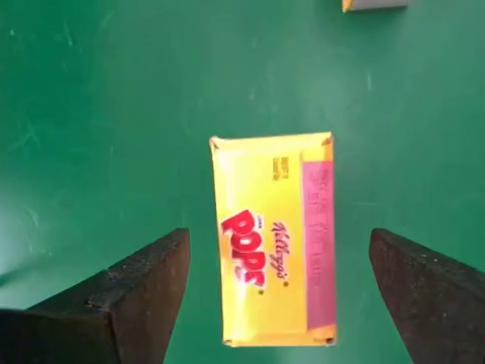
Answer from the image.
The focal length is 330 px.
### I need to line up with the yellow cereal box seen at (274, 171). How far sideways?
0.3 cm left

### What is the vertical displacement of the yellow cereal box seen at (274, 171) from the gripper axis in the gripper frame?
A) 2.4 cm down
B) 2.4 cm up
B) 2.4 cm up

